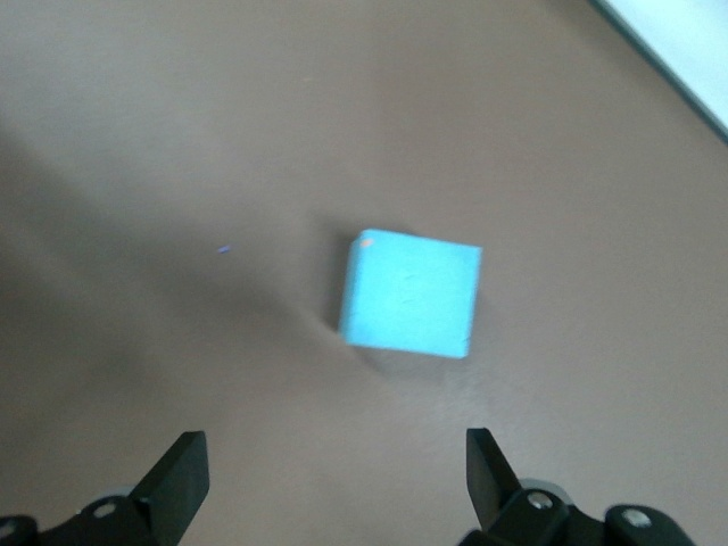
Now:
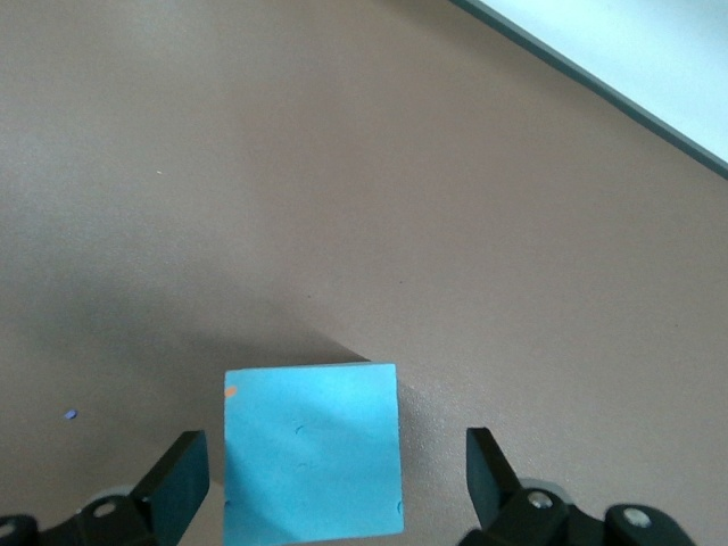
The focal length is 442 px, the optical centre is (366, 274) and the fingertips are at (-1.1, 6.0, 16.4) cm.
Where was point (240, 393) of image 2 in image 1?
[372, 245]
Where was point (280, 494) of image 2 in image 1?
[389, 315]
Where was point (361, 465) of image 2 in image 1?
[444, 309]
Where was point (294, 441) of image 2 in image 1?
[403, 285]
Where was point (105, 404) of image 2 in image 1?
[248, 247]
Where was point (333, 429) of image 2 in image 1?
[430, 282]
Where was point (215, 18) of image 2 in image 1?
out of view
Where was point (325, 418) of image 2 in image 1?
[425, 274]
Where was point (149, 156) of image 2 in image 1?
[300, 64]
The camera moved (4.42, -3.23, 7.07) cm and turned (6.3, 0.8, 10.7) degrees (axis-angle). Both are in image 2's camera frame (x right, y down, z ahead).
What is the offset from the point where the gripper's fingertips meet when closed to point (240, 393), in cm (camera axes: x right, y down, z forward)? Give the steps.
Match in image 1: (372, 245)
Lens distortion: small
Without the rotation = (372, 245) rotated by (-6.3, -0.8, -10.7) degrees = (365, 293)
Disparity in x = 365 - 240 = 125 px
Pixels from centre = 365 - 366 = -1 px
Depth = (focal length · move right - pixels from centre · move ahead) / disparity = (442 · 4.42 - (-1) · 7.07) / 125 = (1953.64 - (-7.07)) / 125 = 1960.71 / 125 = 15.7 cm
Right of the camera = (x - centre x) · depth / focal length = (240 - 366) · 15.7 / 442 = -4.5 cm
Down from the camera = (y - centre y) · depth / focal length = (393 - 274) · 15.7 / 442 = 4.2 cm
From the fingertips = (right, down, depth) - fingertips = (-4.5, 4.2, 15.7) - (-1.1, 6.0, 16.4) = (-3.4, -1.8, -0.7) cm
Would closing now pinch that exact spot? no
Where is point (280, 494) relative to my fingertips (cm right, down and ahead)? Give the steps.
Match in image 1: (389, 315)
Lens distortion: small
Without the rotation = (389, 315) rotated by (-6.3, -0.8, -10.7) degrees = (395, 360)
Disparity in y = 360 - 494 = -134 px
Pixels from centre = 360 - 274 = 86 px
Depth = (focal length · move down - pixels from centre · move ahead) / disparity = (442 · (-3.23) - 86 · 7.07) / (-134) = (-1427.66 - 608.02) / (-134) = -2035.68 / (-134) = 15.2 cm
Right of the camera = (x - centre x) · depth / focal length = (280 - 366) · 15.2 / 442 = -3.0 cm
Down from the camera = (y - centre y) · depth / focal length = (494 - 274) · 15.2 / 442 = 7.6 cm
From the fingertips = (right, down, depth) - fingertips = (-3.0, 7.6, 15.2) - (-1.1, 6.0, 16.4) = (-1.9, 1.6, -1.2) cm
Would closing now pinch that exact spot? maybe
